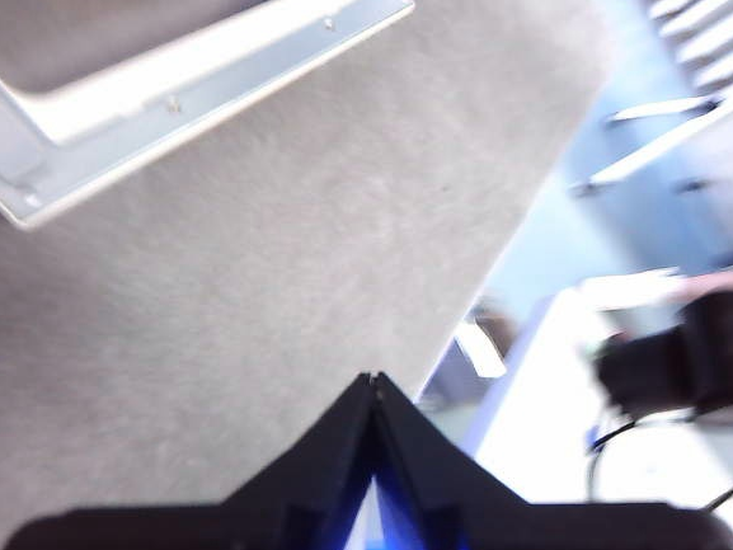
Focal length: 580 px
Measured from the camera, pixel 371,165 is 381mm away.
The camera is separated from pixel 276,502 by 78mm.
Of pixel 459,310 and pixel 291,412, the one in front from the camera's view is pixel 291,412.
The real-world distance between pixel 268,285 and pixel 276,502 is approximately 236mm.
